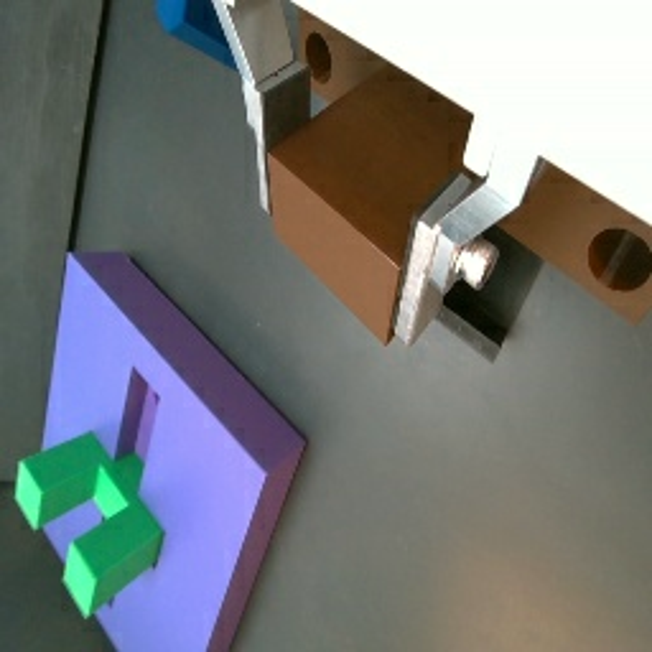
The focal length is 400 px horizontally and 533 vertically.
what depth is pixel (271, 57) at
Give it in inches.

5.6 in

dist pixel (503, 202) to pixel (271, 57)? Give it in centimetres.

9.1 cm

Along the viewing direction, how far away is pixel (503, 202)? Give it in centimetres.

9.6 cm

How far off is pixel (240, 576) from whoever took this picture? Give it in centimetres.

30.0 cm

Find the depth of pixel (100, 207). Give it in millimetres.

396 mm

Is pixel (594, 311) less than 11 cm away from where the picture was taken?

nope

